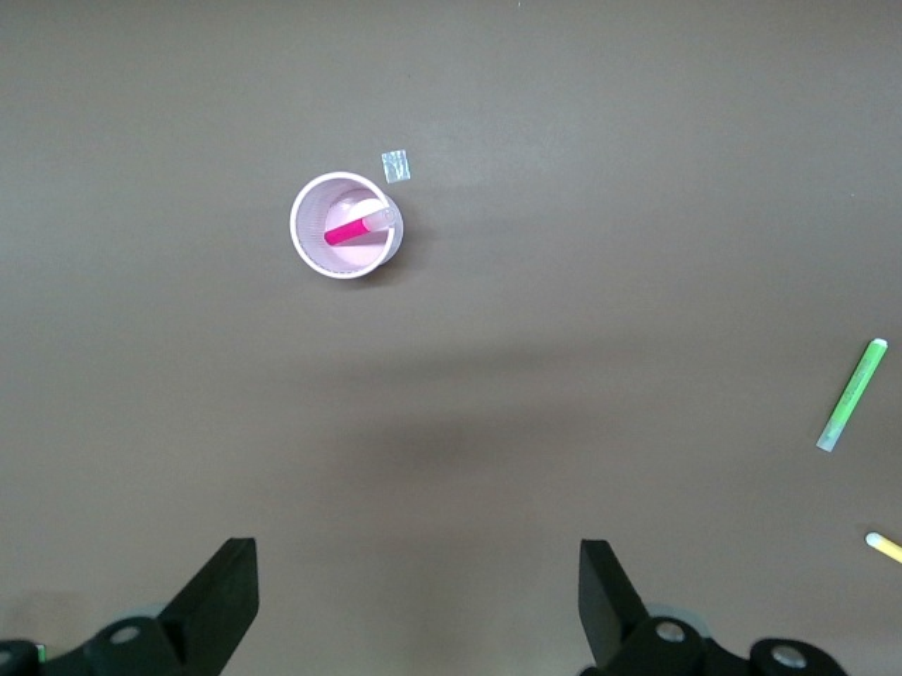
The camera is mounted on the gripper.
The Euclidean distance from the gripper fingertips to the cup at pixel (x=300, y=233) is 0.381 metres.
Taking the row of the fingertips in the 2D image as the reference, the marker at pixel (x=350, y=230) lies above it.
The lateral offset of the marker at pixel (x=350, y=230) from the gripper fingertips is 0.089 metres to the left.
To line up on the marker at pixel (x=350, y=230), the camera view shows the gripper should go up.
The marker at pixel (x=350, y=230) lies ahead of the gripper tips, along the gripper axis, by 0.360 metres.
